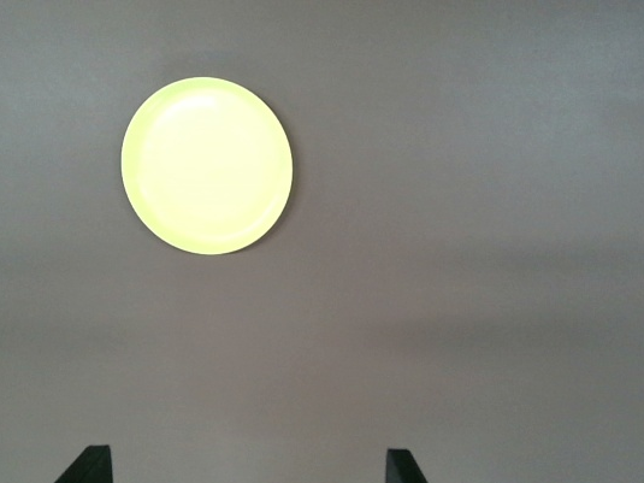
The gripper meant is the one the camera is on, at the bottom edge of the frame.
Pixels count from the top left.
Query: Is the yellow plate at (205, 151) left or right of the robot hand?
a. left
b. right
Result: a.
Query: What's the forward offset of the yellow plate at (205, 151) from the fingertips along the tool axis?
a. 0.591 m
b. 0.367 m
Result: b.
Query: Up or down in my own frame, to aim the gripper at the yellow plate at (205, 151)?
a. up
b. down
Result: a.
